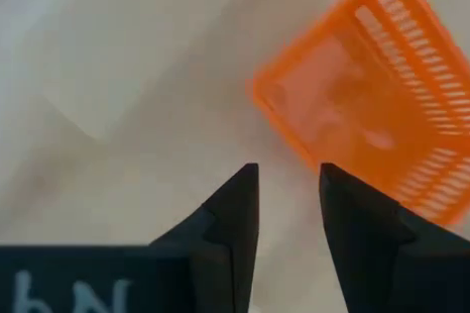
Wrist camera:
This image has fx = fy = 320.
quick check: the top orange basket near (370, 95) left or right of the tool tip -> right
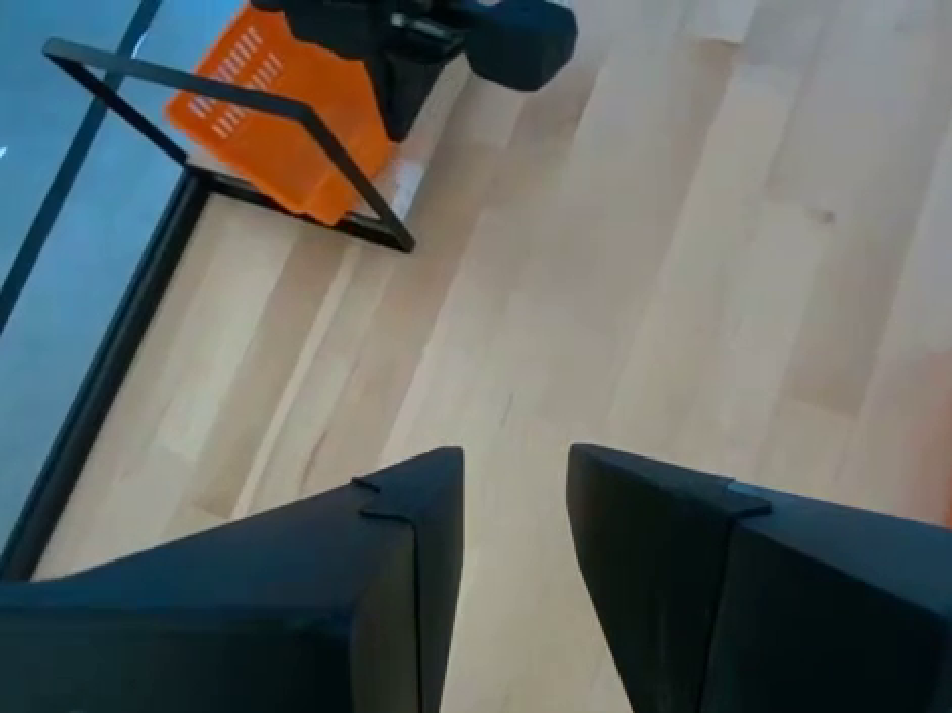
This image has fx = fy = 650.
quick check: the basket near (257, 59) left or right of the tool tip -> left
